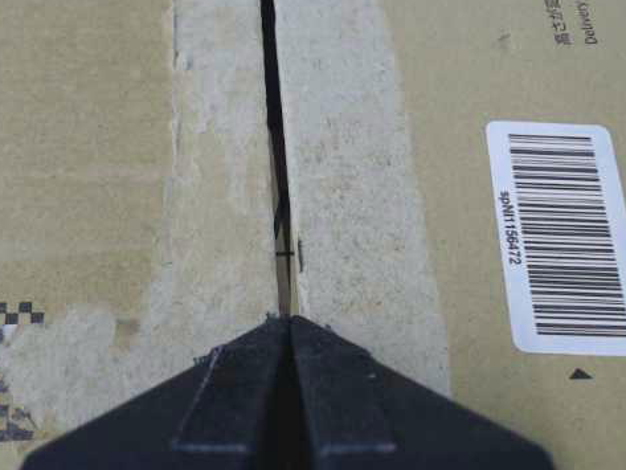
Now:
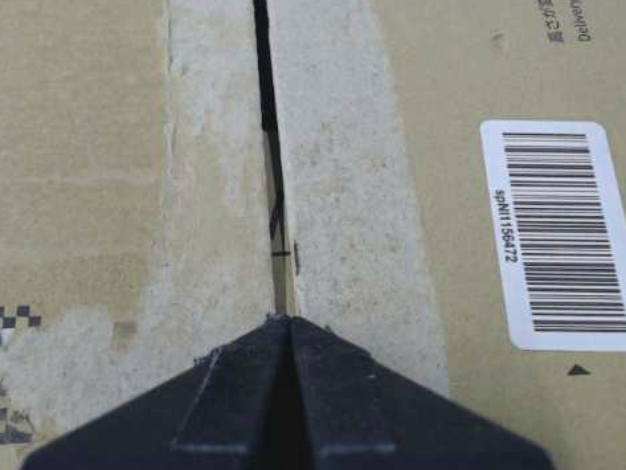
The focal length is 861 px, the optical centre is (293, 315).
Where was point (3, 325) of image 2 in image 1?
[5, 321]
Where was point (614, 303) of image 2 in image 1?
[617, 308]
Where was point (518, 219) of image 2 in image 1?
[522, 221]
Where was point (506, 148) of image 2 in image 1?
[511, 150]
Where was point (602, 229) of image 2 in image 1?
[606, 233]
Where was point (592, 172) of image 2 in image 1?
[596, 176]
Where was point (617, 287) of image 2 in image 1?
[620, 292]
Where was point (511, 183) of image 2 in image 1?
[516, 185]
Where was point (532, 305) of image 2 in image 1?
[535, 308]
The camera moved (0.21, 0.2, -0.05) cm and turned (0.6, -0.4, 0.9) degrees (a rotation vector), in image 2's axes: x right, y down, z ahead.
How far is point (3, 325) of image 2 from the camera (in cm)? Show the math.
In image 1: (5, 321)
Lens distortion: small
Corrected for the turn = (5, 321) rotated by (-0.6, 0.4, -0.9) degrees = (12, 334)
Disparity in x = 12 - 3 = 9 px, too small to triangulate
Estimated depth ≈ 18.2 cm
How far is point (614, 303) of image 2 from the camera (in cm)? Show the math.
In image 1: (617, 308)
Lens distortion: small
Corrected for the turn = (617, 308) rotated by (-0.6, 0.4, -0.9) degrees = (624, 312)
Disparity in x = 624 - 614 = 10 px
Pixels from centre = 624 - 293 = 331 px
Depth = (focal length * move right - pixels from centre * move ahead) / disparity = (861 * 0.21 - 331 * (-0.05)) / 10 = (180.81 - (-16.55)) / 10 = 197.36 / 10 = 19.7 cm
